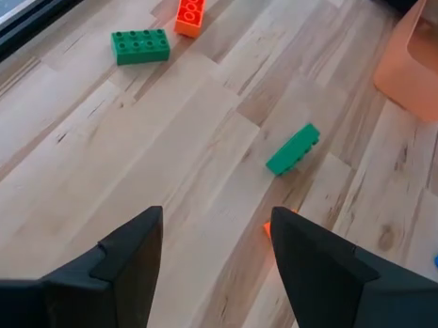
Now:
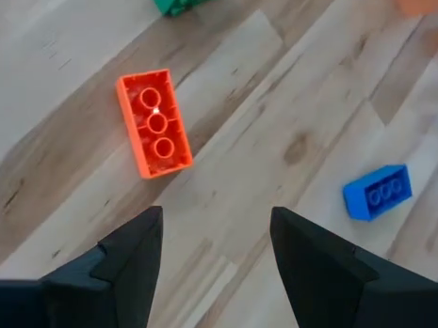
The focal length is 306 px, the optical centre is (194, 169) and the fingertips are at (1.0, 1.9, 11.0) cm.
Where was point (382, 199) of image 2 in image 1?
out of view
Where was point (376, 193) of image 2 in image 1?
out of view
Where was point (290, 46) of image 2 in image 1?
[356, 169]
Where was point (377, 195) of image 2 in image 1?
out of view
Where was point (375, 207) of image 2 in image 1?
out of view
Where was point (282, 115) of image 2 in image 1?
[367, 216]
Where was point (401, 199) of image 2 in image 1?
out of view
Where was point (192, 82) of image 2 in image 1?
[304, 210]
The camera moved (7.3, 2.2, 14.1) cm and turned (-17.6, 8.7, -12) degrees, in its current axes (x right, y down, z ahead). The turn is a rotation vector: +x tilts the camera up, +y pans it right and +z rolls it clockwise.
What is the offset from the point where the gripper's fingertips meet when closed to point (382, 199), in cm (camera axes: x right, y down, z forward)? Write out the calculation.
Match in image 1: out of view, so can't triangulate
Depth ≈ 28.0 cm
Right of the camera ≈ 17.5 cm
Down from the camera ≈ 2.8 cm
From the fingertips = (right, down, depth) − fingertips = (17.5, 2.8, 28.0) − (1.0, 1.9, 11.0) = (16.5, 0.9, 17.0) cm
Between the fingers? no
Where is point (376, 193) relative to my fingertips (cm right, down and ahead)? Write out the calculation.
Match in image 1: out of view, so can't triangulate
Depth ≈ 27.4 cm
Right of the camera ≈ 16.5 cm
Down from the camera ≈ 2.2 cm
From the fingertips = (right, down, depth) − fingertips = (16.5, 2.2, 27.4) − (1.0, 1.9, 11.0) = (15.5, 0.3, 16.4) cm
Between the fingers? no
